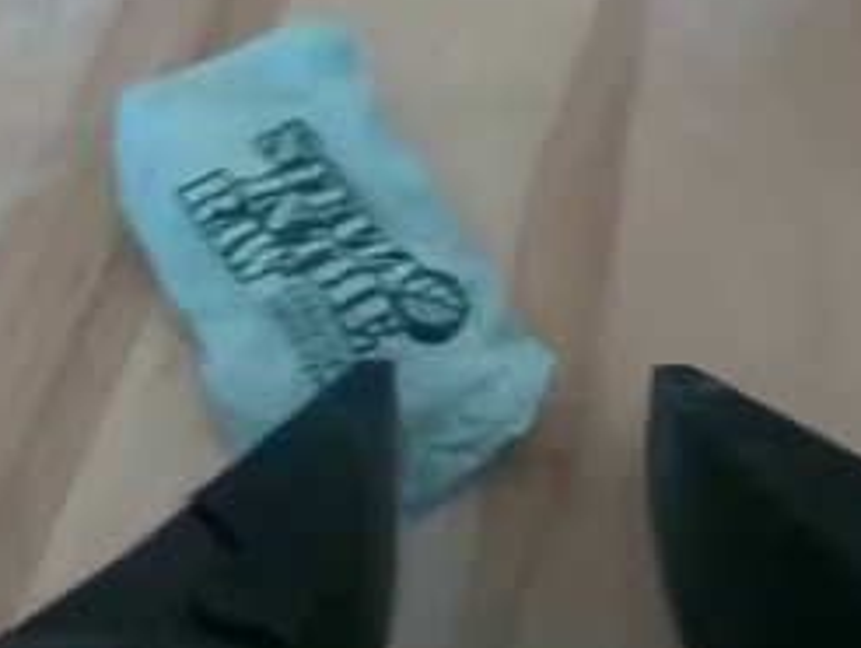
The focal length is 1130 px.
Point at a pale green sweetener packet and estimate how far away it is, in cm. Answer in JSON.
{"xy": [327, 246], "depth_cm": 11.5}
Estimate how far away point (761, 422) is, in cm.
9.1
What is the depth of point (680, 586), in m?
0.096
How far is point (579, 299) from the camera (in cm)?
11.8
